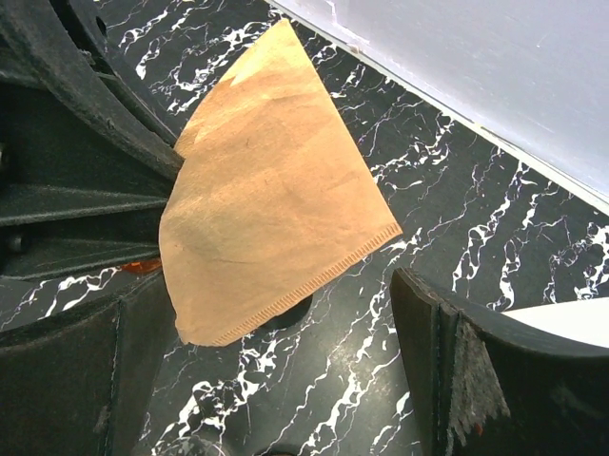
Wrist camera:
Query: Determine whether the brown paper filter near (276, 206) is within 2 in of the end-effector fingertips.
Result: Yep.
